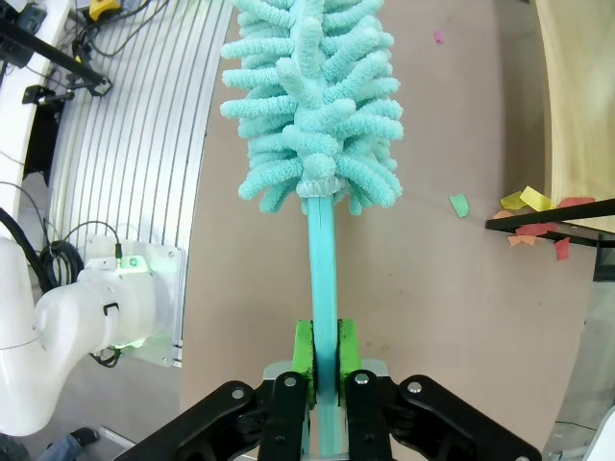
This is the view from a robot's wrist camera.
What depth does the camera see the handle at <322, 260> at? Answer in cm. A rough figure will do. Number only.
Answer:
12
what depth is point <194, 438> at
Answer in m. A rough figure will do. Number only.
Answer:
0.08
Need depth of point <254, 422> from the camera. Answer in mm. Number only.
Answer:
94
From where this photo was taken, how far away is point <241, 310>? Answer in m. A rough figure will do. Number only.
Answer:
0.46
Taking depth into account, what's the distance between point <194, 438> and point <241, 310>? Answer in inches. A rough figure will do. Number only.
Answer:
15
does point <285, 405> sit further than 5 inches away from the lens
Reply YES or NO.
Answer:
NO.
